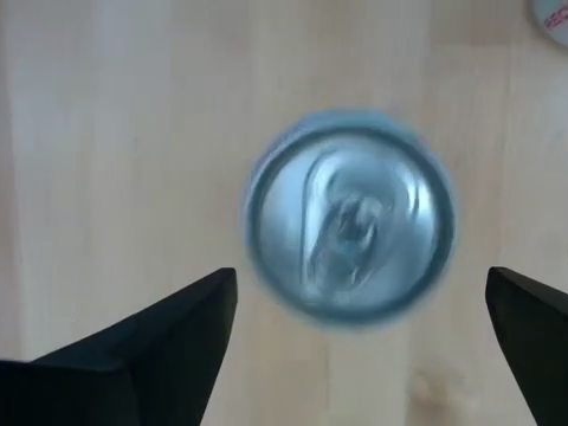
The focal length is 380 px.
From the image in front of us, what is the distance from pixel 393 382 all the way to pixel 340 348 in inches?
1.53

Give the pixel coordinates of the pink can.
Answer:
(350,215)

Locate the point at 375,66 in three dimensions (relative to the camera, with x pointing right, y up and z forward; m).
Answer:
(0.050, 0.080, 0.206)

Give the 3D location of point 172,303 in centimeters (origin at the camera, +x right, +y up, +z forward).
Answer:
(-2.4, -1.9, 8.4)

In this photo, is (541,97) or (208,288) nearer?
(208,288)

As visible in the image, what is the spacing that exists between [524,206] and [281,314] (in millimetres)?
153

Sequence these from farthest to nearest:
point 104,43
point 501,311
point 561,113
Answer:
point 104,43
point 561,113
point 501,311

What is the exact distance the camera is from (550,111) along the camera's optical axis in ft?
0.649

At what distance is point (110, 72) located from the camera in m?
0.221

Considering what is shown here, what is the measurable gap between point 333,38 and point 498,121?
0.334 feet

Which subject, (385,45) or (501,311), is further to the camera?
(385,45)

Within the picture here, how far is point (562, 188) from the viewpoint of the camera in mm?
201

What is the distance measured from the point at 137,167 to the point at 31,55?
8.4cm

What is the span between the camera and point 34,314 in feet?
0.792

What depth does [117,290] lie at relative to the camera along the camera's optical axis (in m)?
0.234

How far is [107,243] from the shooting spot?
0.232 metres

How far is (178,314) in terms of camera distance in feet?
0.255

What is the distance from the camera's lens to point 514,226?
0.206m
